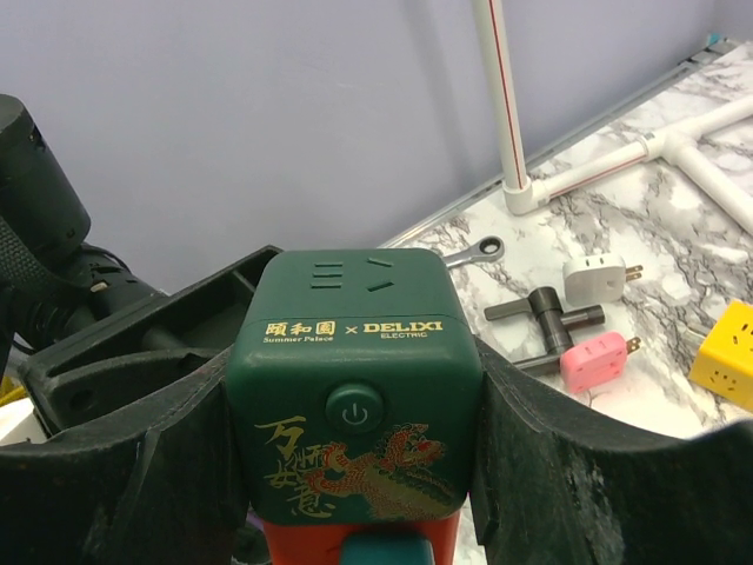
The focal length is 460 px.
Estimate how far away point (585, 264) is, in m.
0.443
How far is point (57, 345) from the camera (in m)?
0.158
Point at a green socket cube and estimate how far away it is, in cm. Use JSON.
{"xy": [354, 370], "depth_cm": 9.4}
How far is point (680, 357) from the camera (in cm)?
42.5
